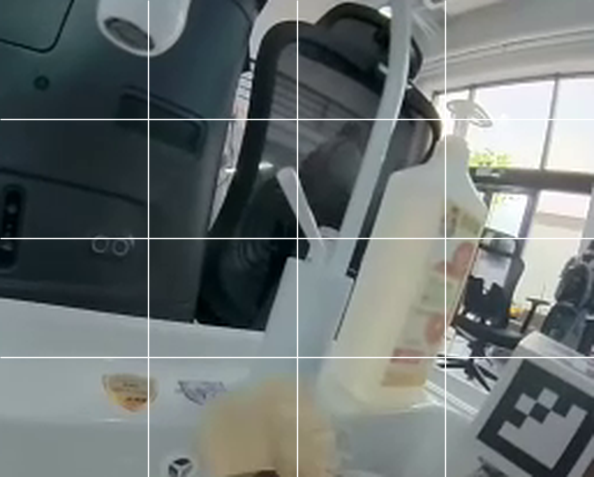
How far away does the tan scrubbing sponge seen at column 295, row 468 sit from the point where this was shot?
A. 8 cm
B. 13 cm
A

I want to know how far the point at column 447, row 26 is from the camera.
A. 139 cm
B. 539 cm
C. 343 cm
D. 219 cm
B

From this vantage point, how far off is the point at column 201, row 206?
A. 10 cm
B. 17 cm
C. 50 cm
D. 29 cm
C

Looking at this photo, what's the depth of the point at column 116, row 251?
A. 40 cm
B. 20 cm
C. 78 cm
A

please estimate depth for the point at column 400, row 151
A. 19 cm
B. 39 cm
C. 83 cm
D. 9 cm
C

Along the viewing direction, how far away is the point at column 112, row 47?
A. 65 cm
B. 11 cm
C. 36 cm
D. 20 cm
C

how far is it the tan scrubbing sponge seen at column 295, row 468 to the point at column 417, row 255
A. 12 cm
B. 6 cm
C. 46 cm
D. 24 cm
D

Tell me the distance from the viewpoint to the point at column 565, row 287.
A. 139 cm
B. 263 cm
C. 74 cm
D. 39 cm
B

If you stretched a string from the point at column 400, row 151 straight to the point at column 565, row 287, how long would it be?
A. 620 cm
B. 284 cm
B

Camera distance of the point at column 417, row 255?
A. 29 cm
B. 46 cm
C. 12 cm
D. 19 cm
A

